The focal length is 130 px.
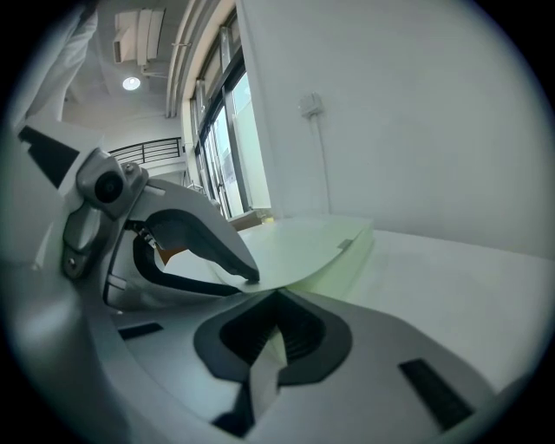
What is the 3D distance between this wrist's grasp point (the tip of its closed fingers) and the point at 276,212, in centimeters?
67.9

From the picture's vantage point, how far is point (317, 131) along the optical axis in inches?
17.90

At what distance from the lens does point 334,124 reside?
398 millimetres

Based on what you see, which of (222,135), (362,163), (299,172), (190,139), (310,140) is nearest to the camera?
(362,163)

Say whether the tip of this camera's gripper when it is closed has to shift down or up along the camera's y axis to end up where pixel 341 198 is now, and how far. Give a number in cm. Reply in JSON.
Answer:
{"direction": "up", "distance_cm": 14.4}

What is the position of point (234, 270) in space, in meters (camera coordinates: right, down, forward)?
(-0.038, 0.042, 0.101)

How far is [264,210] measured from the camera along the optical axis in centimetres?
154.4

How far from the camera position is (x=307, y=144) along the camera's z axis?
20.12 inches

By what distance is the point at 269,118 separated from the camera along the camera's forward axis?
0.610 metres

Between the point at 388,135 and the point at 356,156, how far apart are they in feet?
0.410

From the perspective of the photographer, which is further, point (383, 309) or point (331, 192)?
point (331, 192)

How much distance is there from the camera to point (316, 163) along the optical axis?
0.509m

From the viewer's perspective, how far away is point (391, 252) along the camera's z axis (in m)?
0.223

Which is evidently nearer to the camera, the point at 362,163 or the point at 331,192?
the point at 362,163

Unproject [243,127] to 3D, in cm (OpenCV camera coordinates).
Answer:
(-45.9, -117.5, 137.6)

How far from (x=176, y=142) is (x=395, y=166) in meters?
6.151

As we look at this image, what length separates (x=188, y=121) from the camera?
3133 millimetres

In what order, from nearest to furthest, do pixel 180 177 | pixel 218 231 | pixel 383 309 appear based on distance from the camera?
pixel 218 231, pixel 383 309, pixel 180 177

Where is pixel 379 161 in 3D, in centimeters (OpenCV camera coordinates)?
(31.8, -19.1, 33.4)

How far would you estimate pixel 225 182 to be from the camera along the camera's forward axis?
2.148m

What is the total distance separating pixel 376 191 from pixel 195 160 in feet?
15.267

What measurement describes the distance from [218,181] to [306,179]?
220.5 cm

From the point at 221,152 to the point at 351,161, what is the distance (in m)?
2.266

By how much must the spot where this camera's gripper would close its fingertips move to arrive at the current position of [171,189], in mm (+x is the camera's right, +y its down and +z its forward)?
(-70, -76, -32)

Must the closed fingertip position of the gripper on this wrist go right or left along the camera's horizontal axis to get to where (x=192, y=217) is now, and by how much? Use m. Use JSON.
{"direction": "left", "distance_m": 0.054}

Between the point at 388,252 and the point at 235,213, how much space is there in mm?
2239

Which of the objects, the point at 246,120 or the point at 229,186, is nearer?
the point at 246,120
